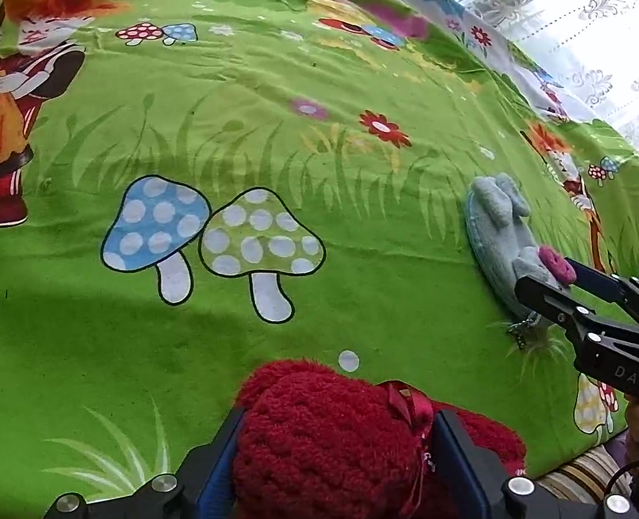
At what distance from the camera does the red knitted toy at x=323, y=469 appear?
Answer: Depth: 8 cm.
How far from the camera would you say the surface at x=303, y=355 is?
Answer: About 15 cm.
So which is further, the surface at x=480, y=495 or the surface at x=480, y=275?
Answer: That's the surface at x=480, y=275.
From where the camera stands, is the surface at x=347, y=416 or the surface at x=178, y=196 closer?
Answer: Pretty sure it's the surface at x=347, y=416.
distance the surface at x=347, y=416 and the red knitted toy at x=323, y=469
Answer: My estimate is 2 cm.
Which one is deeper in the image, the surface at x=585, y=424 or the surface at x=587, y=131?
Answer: The surface at x=587, y=131.
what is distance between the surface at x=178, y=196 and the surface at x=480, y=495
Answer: Approximately 16 cm.
